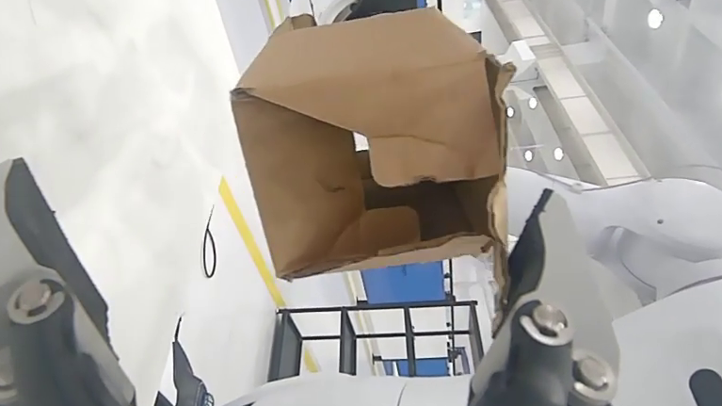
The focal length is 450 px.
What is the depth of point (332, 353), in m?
2.98
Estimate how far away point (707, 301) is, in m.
0.37
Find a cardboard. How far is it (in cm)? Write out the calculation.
Position in the image: (407, 81)
Edge pixels: (242, 147), (506, 138)
Size in pixels = √((506 − 242)² + (147 − 138)²) = 264 px
Real size ≈ 8.8 cm
Distance from the camera = focal length × real size / size in pixels = 450 × 8.8 / 264 = 15.0 cm
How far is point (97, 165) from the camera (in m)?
0.35
